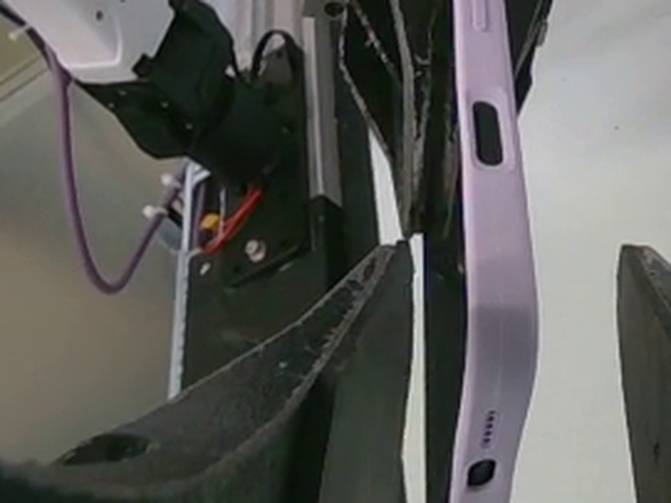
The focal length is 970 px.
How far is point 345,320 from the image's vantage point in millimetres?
111

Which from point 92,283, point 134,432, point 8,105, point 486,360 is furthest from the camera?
point 8,105

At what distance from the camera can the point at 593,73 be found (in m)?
0.56

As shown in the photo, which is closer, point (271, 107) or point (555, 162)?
point (555, 162)

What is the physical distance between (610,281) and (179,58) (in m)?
0.30

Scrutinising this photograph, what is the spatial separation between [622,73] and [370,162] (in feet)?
0.63

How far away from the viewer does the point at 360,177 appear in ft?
2.18

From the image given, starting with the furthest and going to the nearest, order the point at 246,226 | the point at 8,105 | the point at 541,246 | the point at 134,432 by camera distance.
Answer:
the point at 8,105, the point at 246,226, the point at 541,246, the point at 134,432

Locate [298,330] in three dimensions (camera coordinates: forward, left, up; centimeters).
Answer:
(10.7, 0.4, -0.8)

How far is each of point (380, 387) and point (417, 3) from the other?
0.552 feet

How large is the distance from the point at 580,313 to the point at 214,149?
0.28m

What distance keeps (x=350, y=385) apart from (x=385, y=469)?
2.8 centimetres

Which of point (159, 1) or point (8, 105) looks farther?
point (8, 105)

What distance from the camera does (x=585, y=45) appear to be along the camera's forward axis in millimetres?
572

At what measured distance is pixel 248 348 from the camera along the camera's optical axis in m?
0.64

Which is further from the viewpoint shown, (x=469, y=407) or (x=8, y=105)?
(x=8, y=105)

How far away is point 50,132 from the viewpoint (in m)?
0.98

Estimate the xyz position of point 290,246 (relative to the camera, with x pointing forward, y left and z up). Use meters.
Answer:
(0.652, 0.027, 0.004)

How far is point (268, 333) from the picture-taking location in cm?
63.0

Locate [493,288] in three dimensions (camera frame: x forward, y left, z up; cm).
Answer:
(16.7, -2.7, -0.6)

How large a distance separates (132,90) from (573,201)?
26.9cm

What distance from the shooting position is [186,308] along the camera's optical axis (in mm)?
702

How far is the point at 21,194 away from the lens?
3.128 feet
